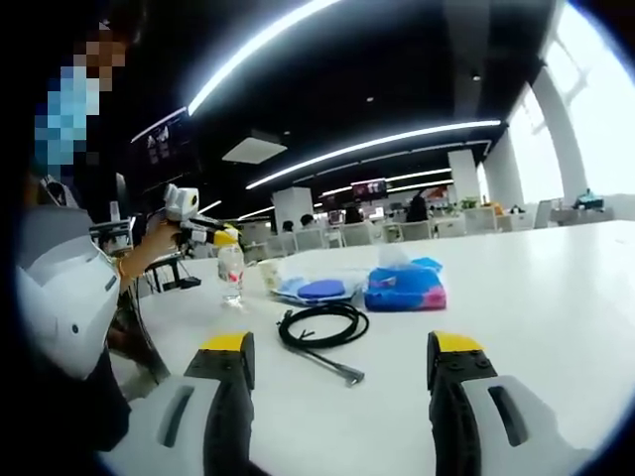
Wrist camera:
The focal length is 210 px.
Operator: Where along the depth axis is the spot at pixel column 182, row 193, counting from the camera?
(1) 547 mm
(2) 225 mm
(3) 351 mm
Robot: 3
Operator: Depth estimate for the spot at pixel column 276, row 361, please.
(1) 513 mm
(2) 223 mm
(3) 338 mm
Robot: 2
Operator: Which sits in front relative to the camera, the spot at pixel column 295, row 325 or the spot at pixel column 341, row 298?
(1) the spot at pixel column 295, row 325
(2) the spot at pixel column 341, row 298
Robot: 1
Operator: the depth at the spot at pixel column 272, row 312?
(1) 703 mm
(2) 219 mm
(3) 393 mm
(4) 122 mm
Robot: 3
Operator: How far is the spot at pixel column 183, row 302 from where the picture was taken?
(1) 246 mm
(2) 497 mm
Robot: 2
